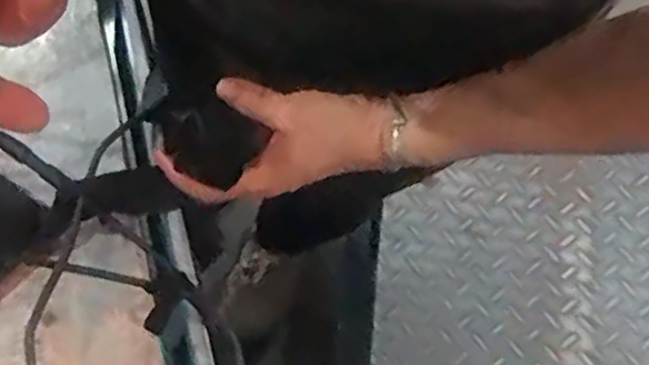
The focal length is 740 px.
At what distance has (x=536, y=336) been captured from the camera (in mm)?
946

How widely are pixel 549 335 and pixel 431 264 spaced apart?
0.151m

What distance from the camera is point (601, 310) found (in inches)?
38.23

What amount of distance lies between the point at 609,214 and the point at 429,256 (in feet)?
0.758

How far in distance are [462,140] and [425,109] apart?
1.07 inches

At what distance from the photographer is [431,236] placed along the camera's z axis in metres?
0.962

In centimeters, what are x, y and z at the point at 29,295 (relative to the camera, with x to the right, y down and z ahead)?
(-18.2, 7.1, 43.5)

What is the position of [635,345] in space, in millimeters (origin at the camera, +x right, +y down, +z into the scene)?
(347, 187, 962)

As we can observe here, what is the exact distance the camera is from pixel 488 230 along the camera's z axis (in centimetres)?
97.5

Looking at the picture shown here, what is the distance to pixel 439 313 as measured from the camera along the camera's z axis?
934mm

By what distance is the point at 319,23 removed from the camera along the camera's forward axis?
1.296ft

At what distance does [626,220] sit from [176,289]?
741 mm

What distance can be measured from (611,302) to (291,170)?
0.640 m

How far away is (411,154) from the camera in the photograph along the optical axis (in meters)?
0.460

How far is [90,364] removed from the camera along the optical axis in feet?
1.453

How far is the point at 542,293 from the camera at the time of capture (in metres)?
0.964

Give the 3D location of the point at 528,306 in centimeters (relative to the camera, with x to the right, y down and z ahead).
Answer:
(23.1, 14.6, 95.5)
